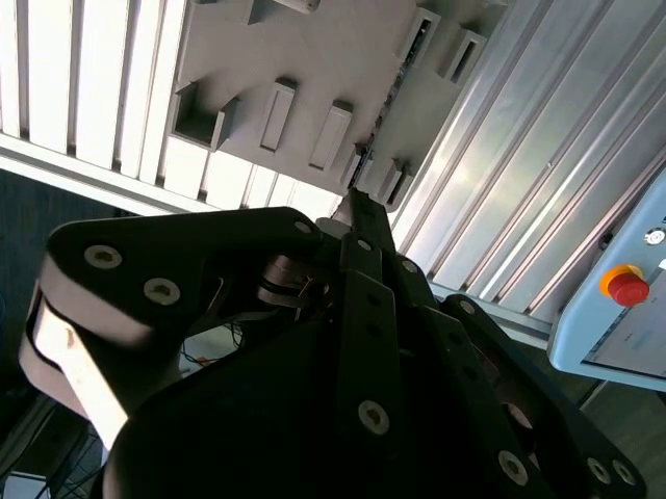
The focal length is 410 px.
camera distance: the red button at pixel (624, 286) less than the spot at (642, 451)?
Yes
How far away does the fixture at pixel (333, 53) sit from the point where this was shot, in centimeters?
30.7cm, roughly.
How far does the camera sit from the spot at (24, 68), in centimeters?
The depth is 32.6cm.
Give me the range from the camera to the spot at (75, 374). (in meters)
Looks like 0.076m.
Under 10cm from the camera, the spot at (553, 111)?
No
